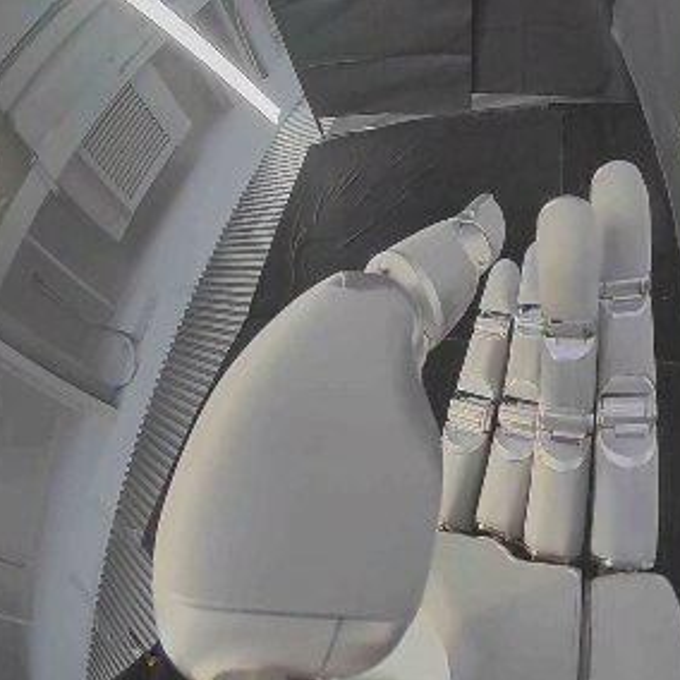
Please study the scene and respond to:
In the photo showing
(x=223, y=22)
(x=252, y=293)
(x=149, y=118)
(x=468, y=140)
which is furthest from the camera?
(x=223, y=22)

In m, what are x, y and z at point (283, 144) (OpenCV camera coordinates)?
(-0.326, -0.827, 1.646)

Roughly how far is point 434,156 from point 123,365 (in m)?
1.531

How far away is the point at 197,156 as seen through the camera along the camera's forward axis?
1916 mm

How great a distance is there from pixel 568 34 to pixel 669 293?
70.1 centimetres

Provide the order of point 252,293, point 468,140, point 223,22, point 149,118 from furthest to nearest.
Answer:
point 223,22 → point 149,118 → point 252,293 → point 468,140

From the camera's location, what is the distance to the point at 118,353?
1.464 metres

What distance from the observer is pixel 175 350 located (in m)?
1.322

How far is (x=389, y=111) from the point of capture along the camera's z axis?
1.178 m

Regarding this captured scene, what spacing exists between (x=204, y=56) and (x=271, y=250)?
2.864 ft

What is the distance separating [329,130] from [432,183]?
701 mm

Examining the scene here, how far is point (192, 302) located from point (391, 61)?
1126 millimetres

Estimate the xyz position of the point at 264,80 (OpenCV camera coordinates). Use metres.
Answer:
(-0.684, -1.679, 2.372)

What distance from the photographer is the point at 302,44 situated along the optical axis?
3.566 feet

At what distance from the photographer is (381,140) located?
46.86 inches

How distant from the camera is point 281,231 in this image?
1.262 metres

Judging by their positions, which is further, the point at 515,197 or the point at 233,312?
the point at 233,312

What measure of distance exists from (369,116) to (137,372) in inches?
54.17

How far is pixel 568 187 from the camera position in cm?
70.5

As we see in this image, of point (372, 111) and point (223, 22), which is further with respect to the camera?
point (223, 22)

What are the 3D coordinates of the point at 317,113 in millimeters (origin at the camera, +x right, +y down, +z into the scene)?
(-127, -790, 1321)

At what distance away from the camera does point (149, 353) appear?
1397mm

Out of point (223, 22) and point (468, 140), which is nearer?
point (468, 140)
